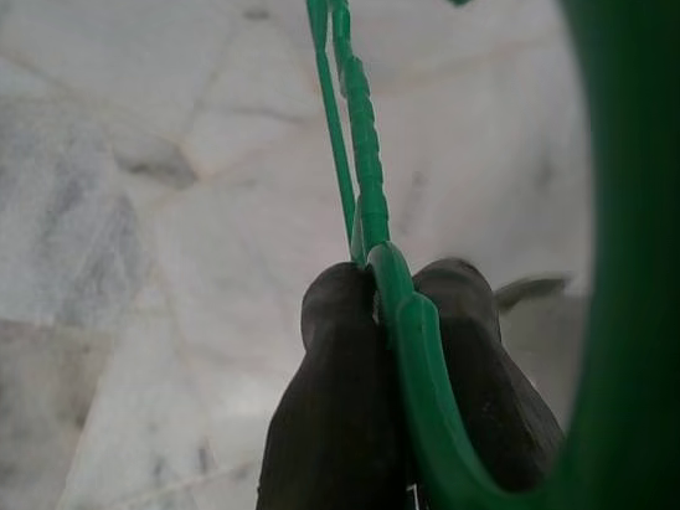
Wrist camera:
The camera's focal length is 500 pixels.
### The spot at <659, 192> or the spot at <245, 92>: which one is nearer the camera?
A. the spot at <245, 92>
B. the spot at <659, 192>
B. the spot at <659, 192>

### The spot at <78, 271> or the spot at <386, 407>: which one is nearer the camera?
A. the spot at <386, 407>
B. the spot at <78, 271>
A. the spot at <386, 407>

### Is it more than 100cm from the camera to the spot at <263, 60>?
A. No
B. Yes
A. No

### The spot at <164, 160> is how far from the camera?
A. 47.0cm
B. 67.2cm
B. 67.2cm

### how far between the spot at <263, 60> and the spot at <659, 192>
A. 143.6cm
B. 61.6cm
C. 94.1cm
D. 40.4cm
B. 61.6cm

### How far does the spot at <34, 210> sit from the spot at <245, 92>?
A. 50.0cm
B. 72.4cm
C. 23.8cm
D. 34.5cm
D. 34.5cm

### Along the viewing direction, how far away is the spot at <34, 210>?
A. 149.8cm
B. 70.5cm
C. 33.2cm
B. 70.5cm

